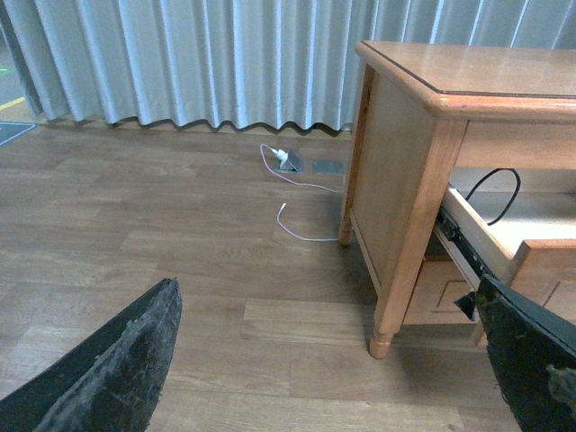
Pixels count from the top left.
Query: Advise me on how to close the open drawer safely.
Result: Push the drawer in slowly by its front, making sure the black cable inside doesn't get pinched.
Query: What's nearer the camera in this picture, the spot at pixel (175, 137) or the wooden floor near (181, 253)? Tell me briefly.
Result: The wooden floor near (181, 253) is closest.
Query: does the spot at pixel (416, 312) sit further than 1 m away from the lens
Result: no
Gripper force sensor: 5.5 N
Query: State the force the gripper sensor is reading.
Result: 5.5 N
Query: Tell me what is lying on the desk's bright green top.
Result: The desk's top is brown, not green, and nothing is visible on it.
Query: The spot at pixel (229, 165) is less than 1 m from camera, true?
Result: no
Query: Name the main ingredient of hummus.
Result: Chickpeas
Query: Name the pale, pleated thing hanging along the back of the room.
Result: It is a curtain.
